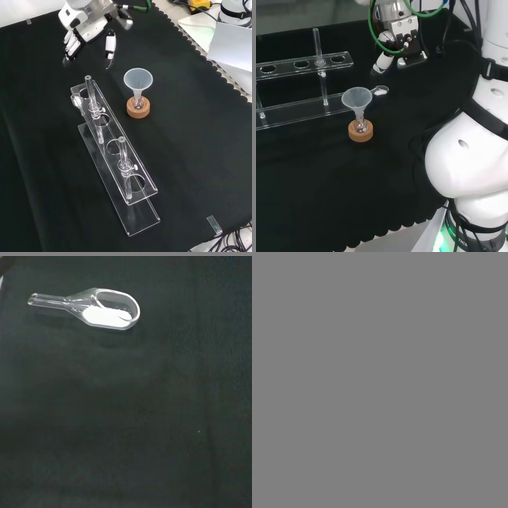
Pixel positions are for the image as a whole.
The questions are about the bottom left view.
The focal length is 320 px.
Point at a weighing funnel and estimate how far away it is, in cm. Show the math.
Location: (100, 308)
Edge pixels: (29, 297), (139, 313)
Span in the image = √((139 − 29)² + (313 − 297)²) = 111 px
Actual span ≈ 11.2 cm
Distance from the camera = focal length × actual span ÷ span in the image = 320 × 11.2 ÷ 111 = 32.3 cm
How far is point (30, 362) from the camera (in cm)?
29.3
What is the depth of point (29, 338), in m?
0.305
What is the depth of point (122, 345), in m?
0.305
